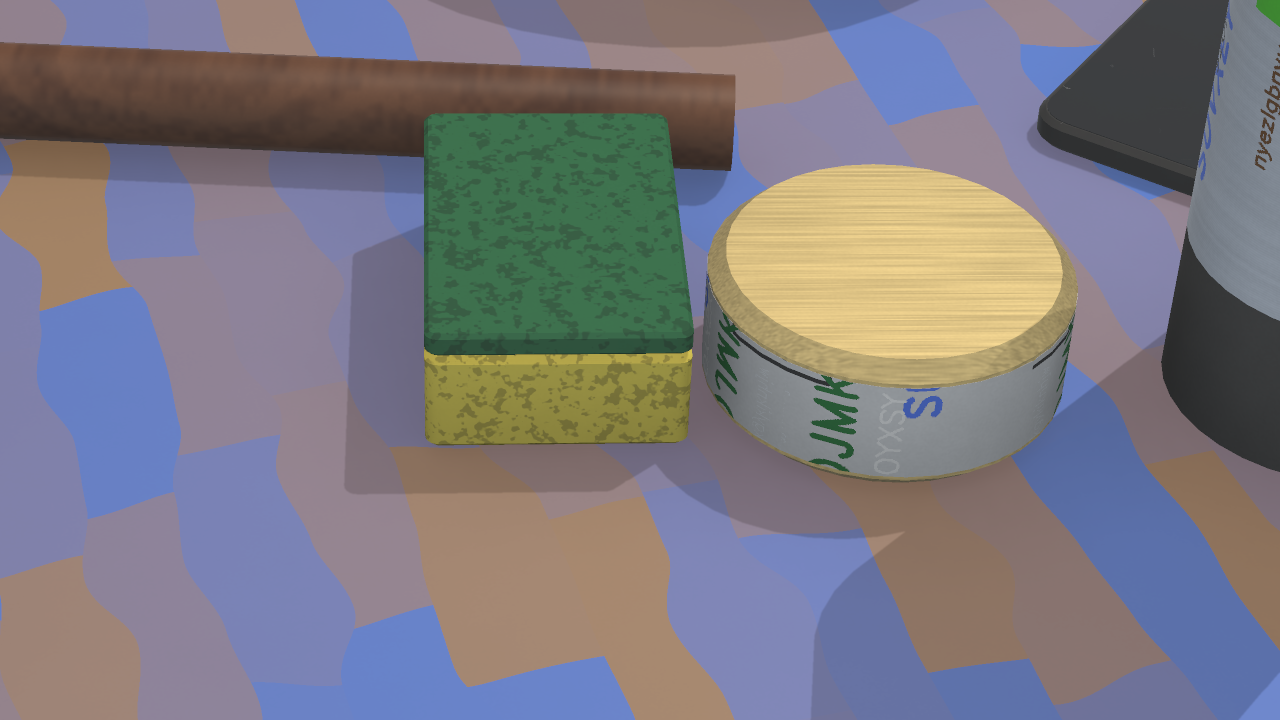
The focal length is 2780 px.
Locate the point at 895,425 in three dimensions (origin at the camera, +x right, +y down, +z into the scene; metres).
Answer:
(0.056, 0.014, 0.611)

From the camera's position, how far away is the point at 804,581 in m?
0.598

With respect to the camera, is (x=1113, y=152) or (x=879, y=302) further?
(x=1113, y=152)

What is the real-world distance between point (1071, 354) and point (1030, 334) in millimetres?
55

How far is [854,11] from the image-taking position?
792mm

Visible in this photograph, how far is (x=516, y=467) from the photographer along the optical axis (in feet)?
2.051

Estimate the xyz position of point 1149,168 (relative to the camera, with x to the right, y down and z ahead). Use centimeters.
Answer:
(13.3, -5.0, 72.4)

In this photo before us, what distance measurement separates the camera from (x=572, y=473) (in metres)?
0.624

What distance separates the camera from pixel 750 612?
590 mm

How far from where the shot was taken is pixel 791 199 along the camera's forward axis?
0.652 metres

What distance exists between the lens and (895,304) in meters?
0.620

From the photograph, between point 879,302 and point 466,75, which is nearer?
point 879,302

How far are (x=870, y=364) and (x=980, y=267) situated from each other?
0.148 ft

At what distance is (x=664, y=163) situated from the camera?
667 millimetres

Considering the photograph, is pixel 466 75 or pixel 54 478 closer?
pixel 54 478

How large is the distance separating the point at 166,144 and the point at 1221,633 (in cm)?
29.9

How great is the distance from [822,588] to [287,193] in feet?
0.636
